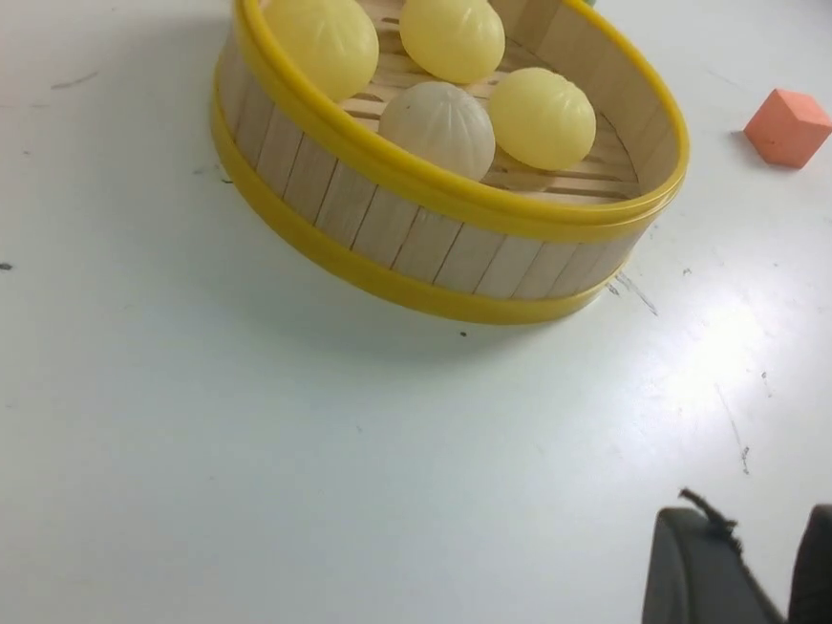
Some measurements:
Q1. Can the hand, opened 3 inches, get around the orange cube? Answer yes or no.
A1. yes

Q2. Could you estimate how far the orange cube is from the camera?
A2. roughly 22.5 inches

